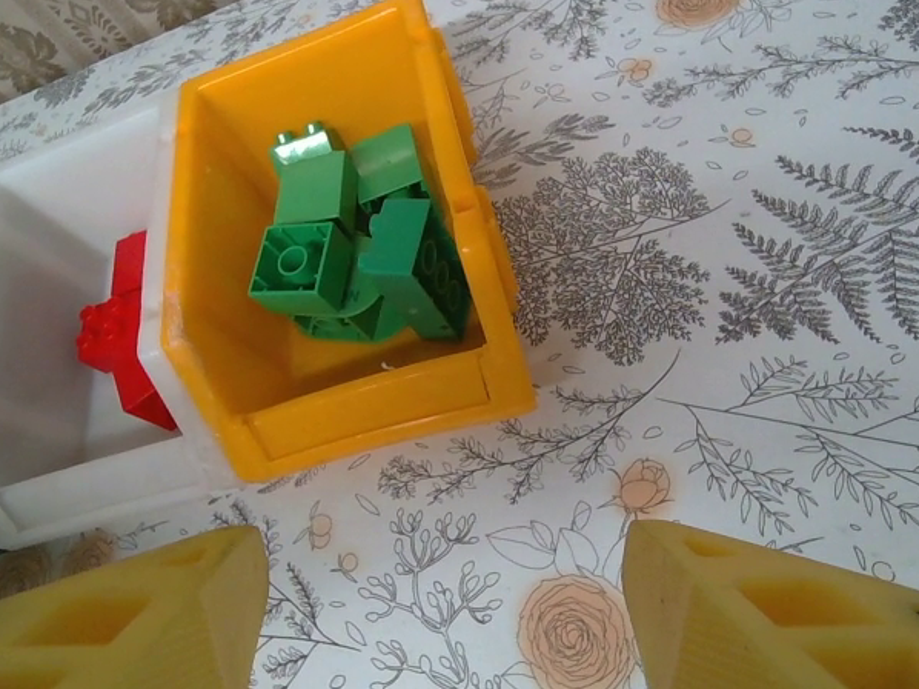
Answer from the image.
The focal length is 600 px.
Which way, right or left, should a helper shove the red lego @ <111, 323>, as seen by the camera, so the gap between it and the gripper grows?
Left.
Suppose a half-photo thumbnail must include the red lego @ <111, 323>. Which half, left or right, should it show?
Left.
